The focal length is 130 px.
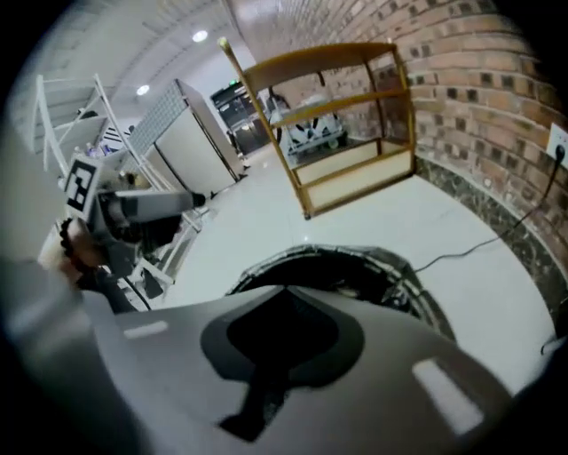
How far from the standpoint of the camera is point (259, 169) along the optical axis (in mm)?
2044

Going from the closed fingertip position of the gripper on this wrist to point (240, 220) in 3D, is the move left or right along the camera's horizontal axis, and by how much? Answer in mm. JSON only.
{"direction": "left", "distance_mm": 346}

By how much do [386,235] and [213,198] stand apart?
7.261 feet

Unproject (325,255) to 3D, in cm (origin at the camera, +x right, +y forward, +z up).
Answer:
(4.9, 16.2, -4.3)

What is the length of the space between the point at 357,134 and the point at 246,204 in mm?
1191

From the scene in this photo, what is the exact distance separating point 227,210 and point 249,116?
4.52 metres

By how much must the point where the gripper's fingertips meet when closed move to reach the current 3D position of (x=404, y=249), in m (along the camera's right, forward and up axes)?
(0.407, 0.255, -0.042)

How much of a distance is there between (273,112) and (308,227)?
115.7 centimetres

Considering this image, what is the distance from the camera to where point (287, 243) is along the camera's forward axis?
61.7 cm

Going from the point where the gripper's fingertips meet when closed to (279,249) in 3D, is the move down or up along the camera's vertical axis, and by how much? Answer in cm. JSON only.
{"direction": "down", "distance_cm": 7.7}

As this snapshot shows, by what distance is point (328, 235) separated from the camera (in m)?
0.55

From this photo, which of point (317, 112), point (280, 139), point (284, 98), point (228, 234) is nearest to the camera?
point (317, 112)

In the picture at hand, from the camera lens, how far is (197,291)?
0.61 meters

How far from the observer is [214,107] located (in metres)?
3.62

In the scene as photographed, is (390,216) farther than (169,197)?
Yes

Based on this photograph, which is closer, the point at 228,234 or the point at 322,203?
the point at 322,203

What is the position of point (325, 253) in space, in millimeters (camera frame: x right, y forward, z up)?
(49, 162, -41)

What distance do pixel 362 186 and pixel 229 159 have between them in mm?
2006

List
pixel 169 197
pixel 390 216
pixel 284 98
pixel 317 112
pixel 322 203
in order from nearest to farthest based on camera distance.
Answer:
pixel 169 197, pixel 317 112, pixel 390 216, pixel 322 203, pixel 284 98

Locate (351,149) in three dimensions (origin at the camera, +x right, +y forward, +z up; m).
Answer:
(0.412, 0.734, 0.448)

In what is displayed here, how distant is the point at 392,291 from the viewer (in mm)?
112

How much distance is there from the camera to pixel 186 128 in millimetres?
1379

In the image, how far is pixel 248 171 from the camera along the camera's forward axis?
2.27 m

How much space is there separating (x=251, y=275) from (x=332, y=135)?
1.49 metres

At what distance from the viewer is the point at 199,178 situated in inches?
74.04

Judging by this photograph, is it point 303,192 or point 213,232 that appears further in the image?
point 213,232

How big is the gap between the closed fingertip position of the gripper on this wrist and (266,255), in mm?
528
